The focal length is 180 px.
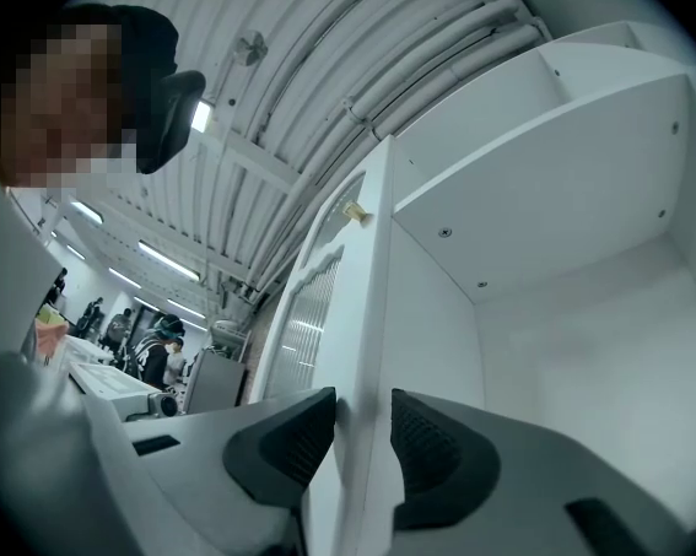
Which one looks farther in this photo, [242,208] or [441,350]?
[242,208]

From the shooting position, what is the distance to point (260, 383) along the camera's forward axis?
25.3 cm

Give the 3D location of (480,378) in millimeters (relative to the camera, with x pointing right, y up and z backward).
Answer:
(202, -152, -218)

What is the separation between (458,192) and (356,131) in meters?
1.040

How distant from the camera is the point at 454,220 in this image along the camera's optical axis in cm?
18.2

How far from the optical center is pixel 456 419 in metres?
0.054

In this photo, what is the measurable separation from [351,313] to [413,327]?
0.059 m

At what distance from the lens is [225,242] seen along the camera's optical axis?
245.1cm

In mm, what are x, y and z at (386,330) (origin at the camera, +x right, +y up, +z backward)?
(28, -39, -132)

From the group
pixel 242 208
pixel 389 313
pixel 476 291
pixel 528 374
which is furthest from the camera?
pixel 242 208

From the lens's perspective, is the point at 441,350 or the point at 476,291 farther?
the point at 476,291

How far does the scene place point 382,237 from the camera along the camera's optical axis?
6.92 inches

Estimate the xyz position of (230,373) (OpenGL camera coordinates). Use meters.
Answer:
(-1.350, -1.037, -1.761)

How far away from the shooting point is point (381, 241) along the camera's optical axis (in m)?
0.172

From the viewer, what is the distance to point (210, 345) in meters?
2.294

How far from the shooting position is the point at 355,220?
0.228 metres

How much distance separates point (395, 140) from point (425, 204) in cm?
31.6

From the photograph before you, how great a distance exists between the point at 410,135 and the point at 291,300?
44.2 centimetres

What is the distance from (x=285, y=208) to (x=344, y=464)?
1.498m

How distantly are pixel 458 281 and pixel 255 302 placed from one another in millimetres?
3122

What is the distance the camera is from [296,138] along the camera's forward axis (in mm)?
1270

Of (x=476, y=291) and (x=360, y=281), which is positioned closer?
(x=360, y=281)

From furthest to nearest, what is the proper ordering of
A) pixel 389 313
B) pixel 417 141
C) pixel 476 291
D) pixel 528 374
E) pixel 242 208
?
pixel 242 208, pixel 417 141, pixel 476 291, pixel 528 374, pixel 389 313
